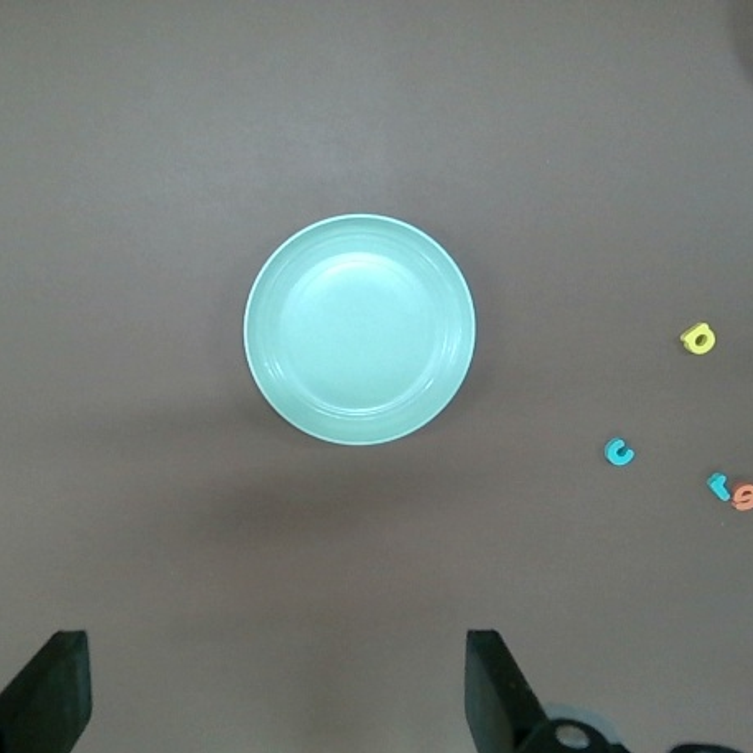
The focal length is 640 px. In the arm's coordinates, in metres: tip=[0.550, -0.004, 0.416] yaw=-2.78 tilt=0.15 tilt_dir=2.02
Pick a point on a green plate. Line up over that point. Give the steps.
Green plate: pixel (360, 317)
Spot straight below the gripper: (301, 361)
Error right in the image ≈ 0.053 m
Error up in the image ≈ 0.038 m
Image right, in the arm's axes = (cos(yaw), sin(yaw)) = (cos(-2.78), sin(-2.78)) = (-0.935, -0.354)
Image up, in the arm's axes = (-sin(yaw), cos(yaw)) = (0.354, -0.935)
Move = error right × image right + error up × image up = 0.053 × (-0.935, -0.354) + 0.038 × (0.354, -0.935) = (-0.036, -0.054) m
Goal = tip + move = (0.550, -0.004) + (-0.036, -0.054) = (0.514, -0.058) m
Distance to move = √((-0.036)² + (-0.054)²) = 0.065 m
Lined up before moving (within 0.02 m)? 0.065 ≥ 0.02, so no
